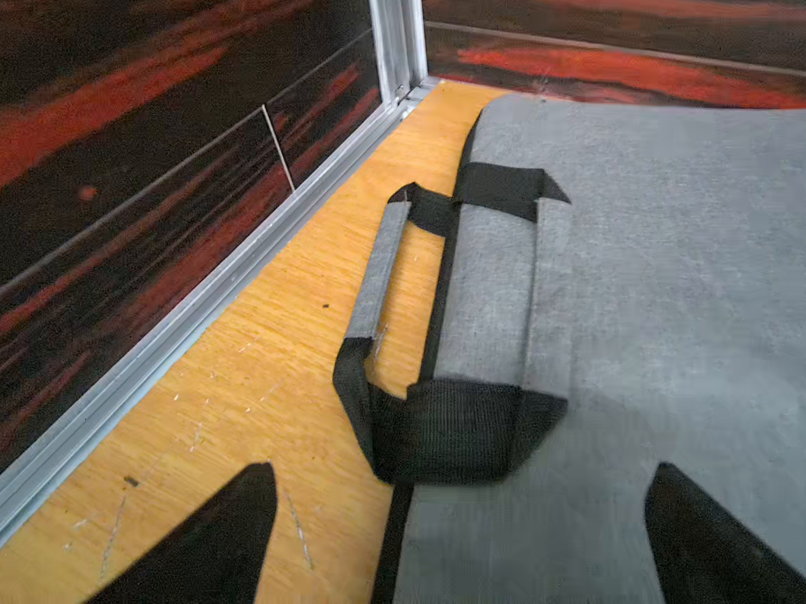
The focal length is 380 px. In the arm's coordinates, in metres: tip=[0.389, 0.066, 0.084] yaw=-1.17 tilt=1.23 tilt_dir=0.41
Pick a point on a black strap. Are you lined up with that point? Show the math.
Black strap: pixel (448, 429)
Spot straight below the gripper: (445, 518)
Error right in the picture ≈ 0.001 m
Error up in the picture ≈ 0.027 m
Picture right, in the arm's axes = (cos(yaw), sin(yaw)) = (cos(-1.17), sin(-1.17)) = (0.390, -0.921)
Picture up, in the arm's axes = (-sin(yaw), cos(yaw)) = (0.921, 0.390)
Move = error right * picture right + error up * picture up = 0.001 * (0.390, -0.921) + 0.027 * (0.921, 0.390) = (0.025, 0.010) m
Target = tip + move = (0.389, 0.066) + (0.025, 0.010) = (0.414, 0.076) m
Length of the move = sqrt(0.025^2 + 0.010^2) = 0.027 m
Lined up (within 0.02 m)? 0.027 >= 0.02, so no
